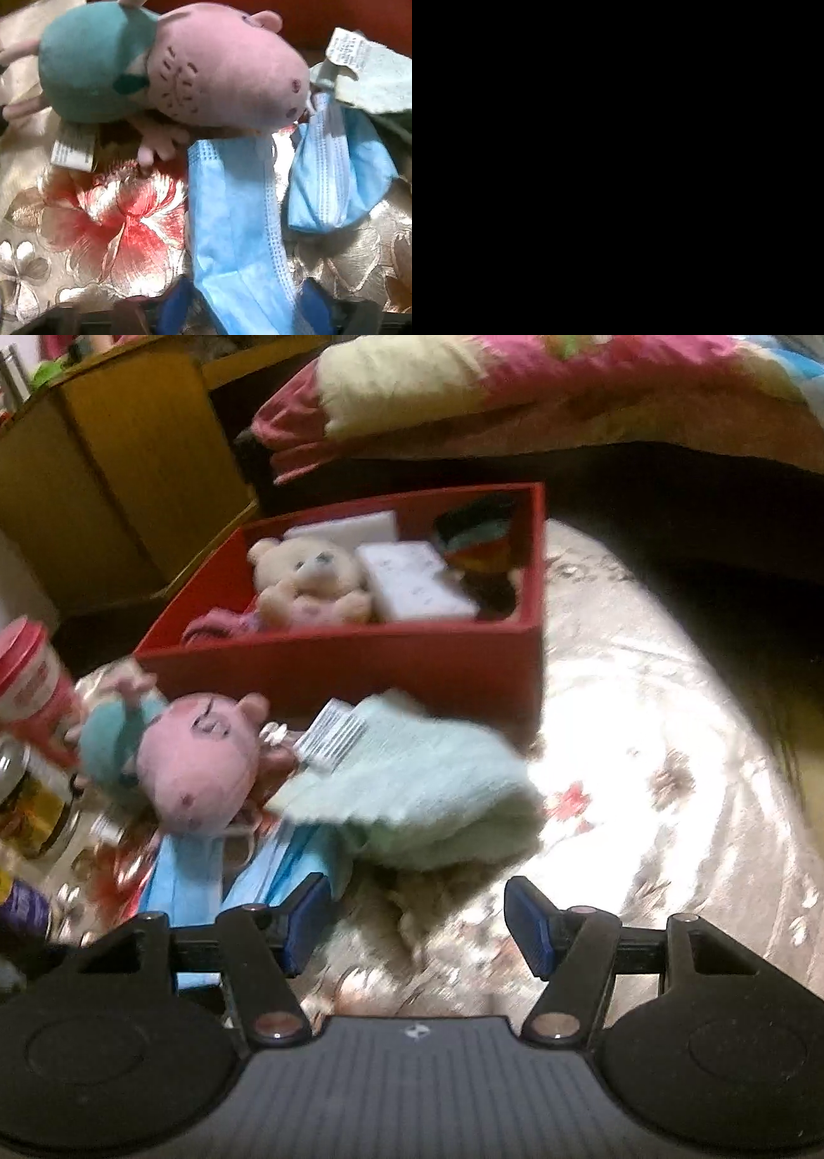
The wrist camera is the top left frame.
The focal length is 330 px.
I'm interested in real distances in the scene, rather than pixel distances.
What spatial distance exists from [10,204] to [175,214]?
4.32 inches

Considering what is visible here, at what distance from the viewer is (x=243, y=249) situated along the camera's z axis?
0.502 ft

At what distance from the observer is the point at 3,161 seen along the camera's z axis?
0.198m

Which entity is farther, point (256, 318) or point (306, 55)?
point (306, 55)

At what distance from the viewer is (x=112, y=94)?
6.50 inches

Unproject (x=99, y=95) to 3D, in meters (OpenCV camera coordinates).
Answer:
(-0.056, -0.038, 0.164)

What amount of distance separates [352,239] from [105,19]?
7.17 inches

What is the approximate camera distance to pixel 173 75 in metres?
0.156

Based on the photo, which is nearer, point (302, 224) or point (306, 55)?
point (302, 224)

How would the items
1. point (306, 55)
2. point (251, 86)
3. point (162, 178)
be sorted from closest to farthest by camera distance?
point (251, 86), point (162, 178), point (306, 55)

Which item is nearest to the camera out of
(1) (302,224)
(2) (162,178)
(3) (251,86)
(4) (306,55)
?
(3) (251,86)

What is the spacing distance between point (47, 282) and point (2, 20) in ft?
0.929

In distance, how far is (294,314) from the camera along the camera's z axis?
142 millimetres

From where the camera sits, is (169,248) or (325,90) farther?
(325,90)

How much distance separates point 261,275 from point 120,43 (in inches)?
5.33

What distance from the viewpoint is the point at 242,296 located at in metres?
0.143

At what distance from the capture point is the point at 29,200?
0.607 ft

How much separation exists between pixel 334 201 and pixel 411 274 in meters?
0.072

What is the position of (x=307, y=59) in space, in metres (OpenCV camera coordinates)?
(0.076, -0.085, 0.236)

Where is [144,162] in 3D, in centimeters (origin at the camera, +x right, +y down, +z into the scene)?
(-3.5, -0.3, 18.6)

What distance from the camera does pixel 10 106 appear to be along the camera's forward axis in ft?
0.606

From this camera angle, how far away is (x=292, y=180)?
178 millimetres

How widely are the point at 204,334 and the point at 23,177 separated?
148 mm
